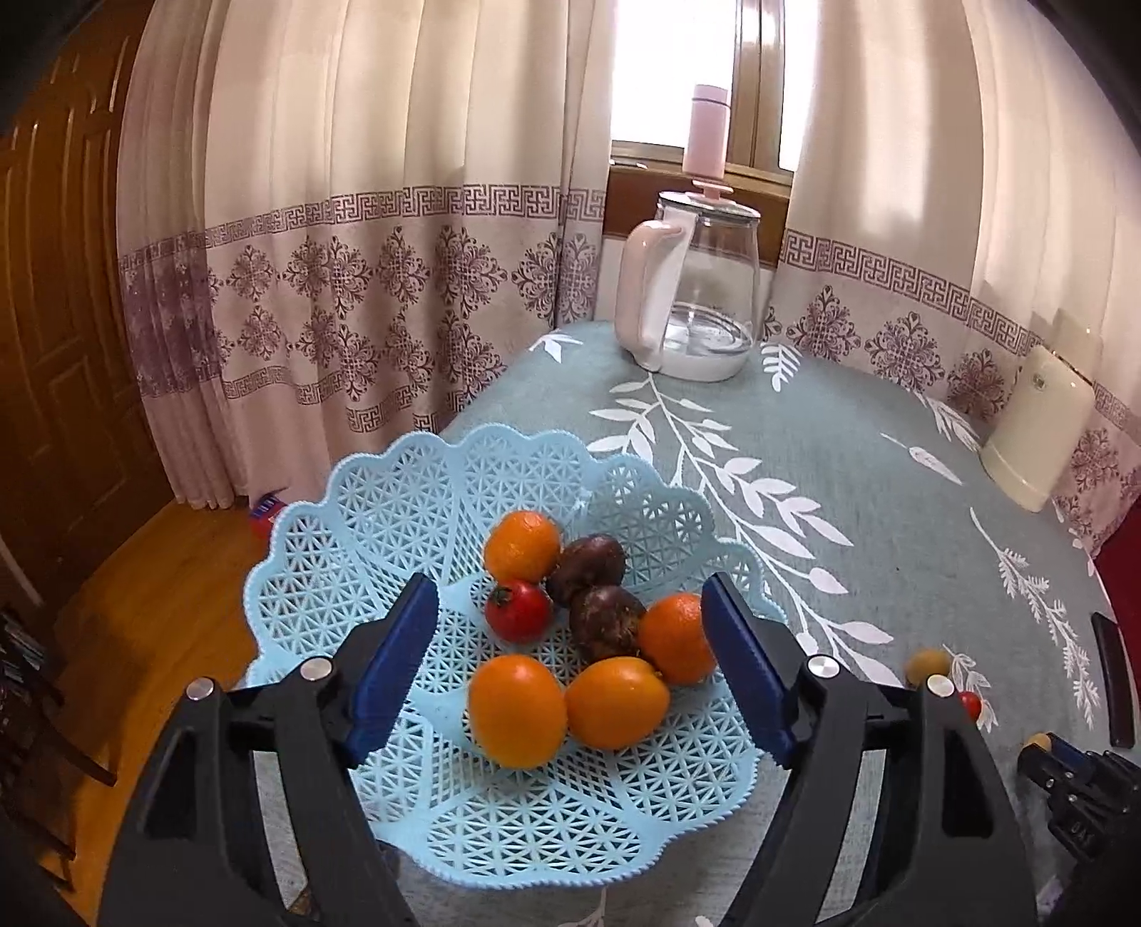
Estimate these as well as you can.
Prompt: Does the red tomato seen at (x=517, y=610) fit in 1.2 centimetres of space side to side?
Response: No

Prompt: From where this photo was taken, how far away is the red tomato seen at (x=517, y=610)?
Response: Roughly 18.2 centimetres

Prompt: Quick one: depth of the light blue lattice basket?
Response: Roughly 11.6 centimetres

